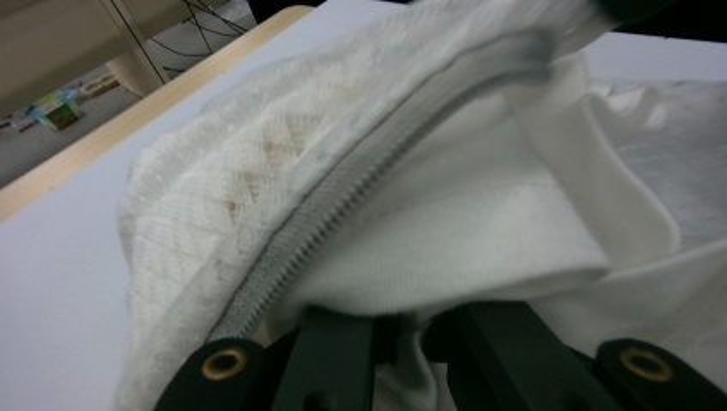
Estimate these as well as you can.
Checking: how far is the surface at (594, 71) from my camera right now? [millimetres] Answer: 306 millimeters
What's the z-distance of the surface at (213, 293) from the camera? [millimetres] Answer: 72 millimeters
Next: the surface at (54, 101) or the surface at (146, 134), which is closer to the camera? Answer: the surface at (146, 134)
How far are the surface at (69, 180) and the surface at (213, 293) from each other? [millimetres] Answer: 348 millimeters
Which lies at a shorter distance from the camera: the surface at (21, 84) or the surface at (477, 175)? Answer: the surface at (477, 175)
